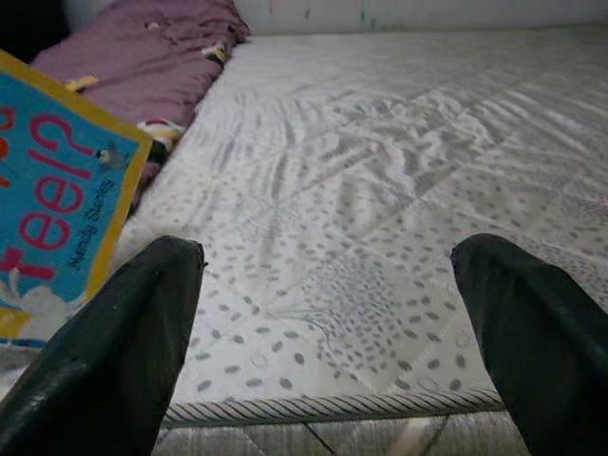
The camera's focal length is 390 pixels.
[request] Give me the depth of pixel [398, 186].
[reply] 39.2 centimetres
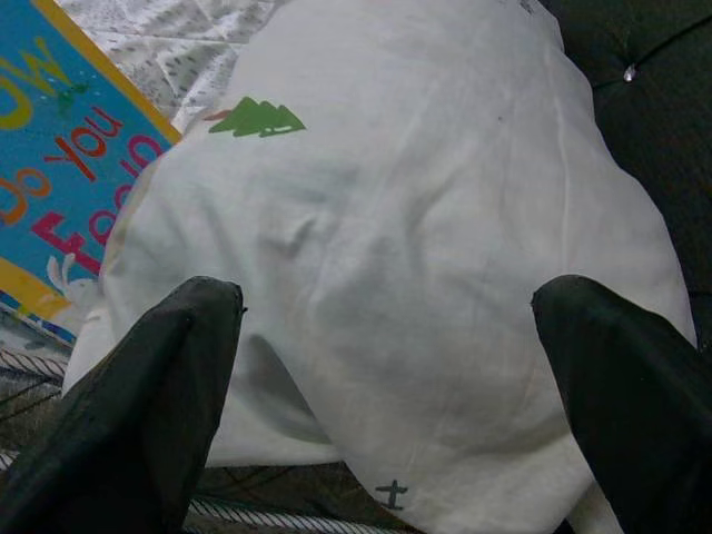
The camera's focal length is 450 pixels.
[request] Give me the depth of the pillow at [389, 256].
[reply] 20.3 centimetres
